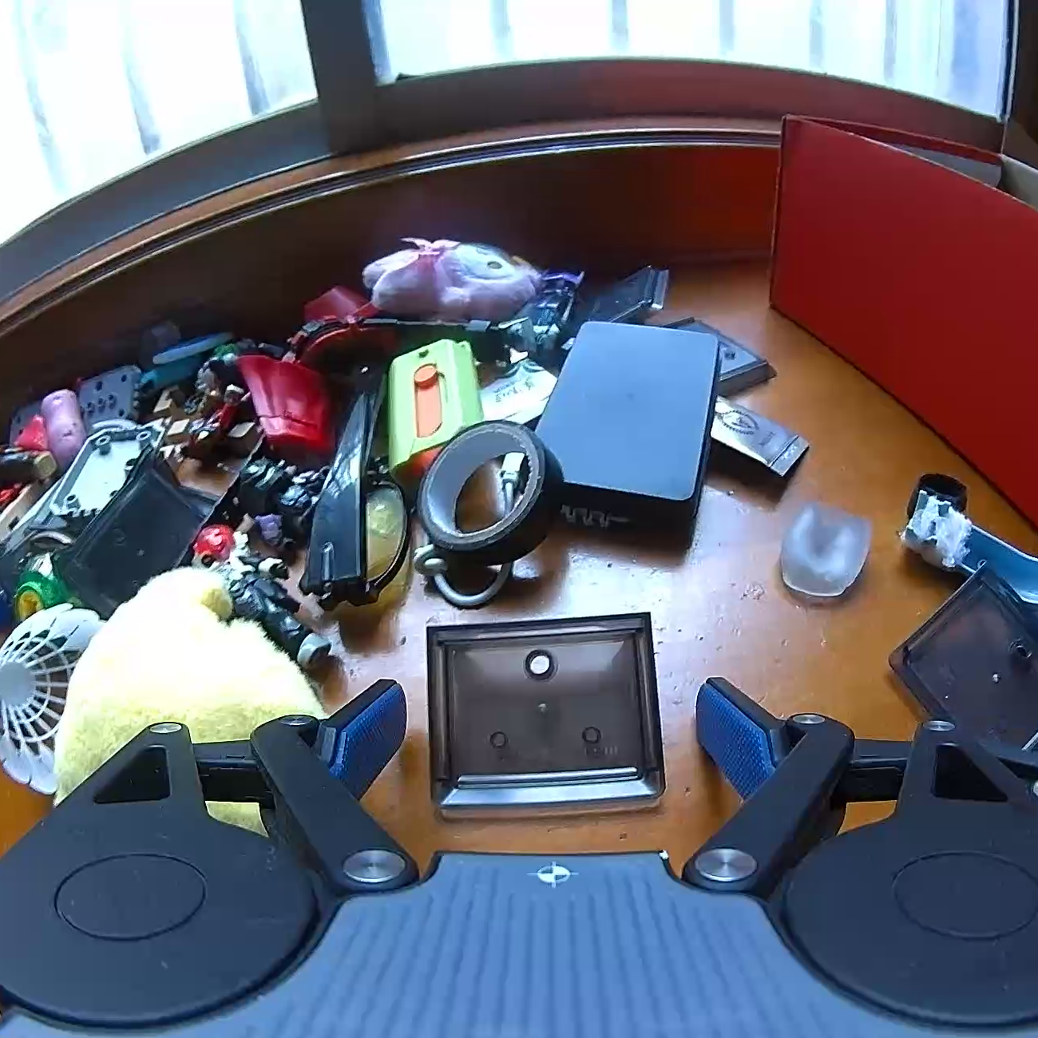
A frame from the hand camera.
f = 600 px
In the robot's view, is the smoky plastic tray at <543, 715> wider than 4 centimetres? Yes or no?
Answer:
yes
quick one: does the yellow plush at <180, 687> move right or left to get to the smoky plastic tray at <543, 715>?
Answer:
right
